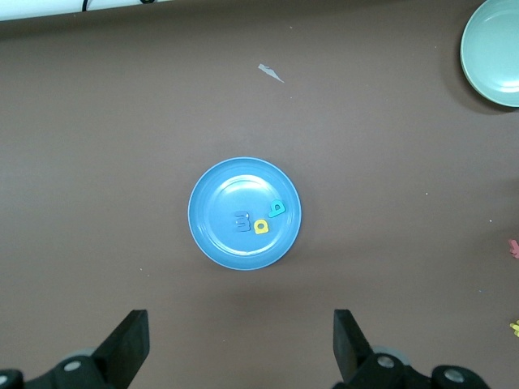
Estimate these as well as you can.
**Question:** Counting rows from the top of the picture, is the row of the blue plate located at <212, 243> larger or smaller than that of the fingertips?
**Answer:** smaller

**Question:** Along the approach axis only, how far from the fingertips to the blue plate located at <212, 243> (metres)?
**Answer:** 0.392 metres

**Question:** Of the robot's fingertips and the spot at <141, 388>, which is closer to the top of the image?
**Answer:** the robot's fingertips

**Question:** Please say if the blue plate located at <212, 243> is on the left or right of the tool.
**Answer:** left

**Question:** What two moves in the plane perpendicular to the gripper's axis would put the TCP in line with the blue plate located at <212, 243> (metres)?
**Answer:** left: 0.078 metres, down: 0.053 metres

